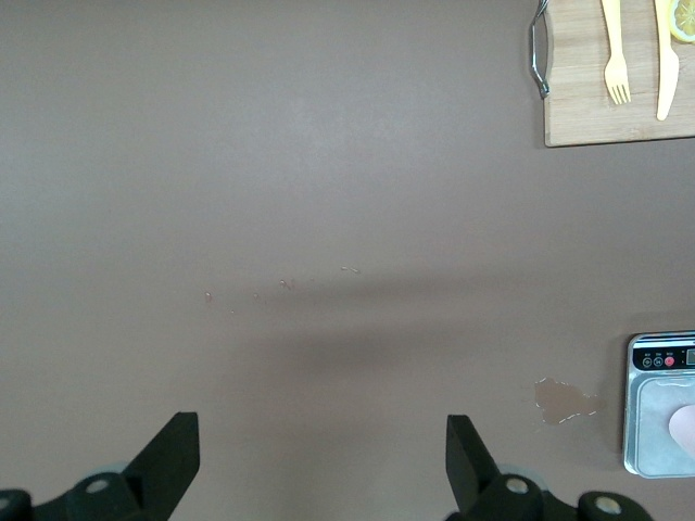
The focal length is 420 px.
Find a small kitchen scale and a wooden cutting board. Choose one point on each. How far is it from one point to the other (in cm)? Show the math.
Small kitchen scale: at (659, 395), depth ≈ 55.0 cm
Wooden cutting board: at (582, 116), depth ≈ 52.2 cm
Gap across the image ≈ 37.7 cm
Depth gap = 55.0 − 52.2 = 2.8 cm
Total distance = √(gap across the image² + depth gap²) = √(37.7² + 2.8²) = 37.8 cm
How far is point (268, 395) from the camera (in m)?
0.593
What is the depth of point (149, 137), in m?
0.536
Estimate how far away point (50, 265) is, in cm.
56.5
